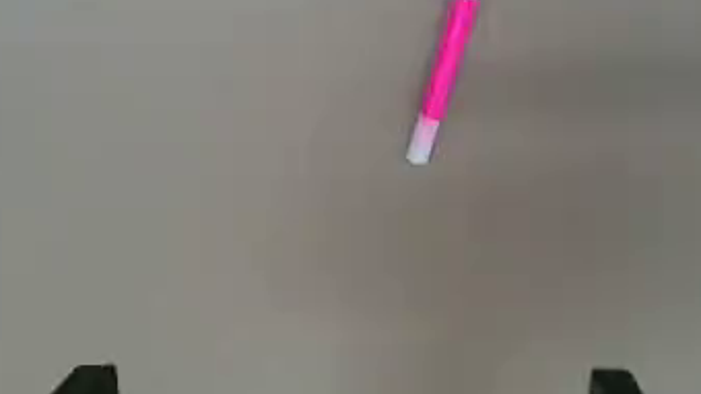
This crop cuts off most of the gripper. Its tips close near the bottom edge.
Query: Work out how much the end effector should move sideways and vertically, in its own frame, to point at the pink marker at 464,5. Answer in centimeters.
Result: Shift 4.5 cm right and 7.9 cm up.
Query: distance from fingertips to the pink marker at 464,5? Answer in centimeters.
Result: I'd put it at 41.9 cm.
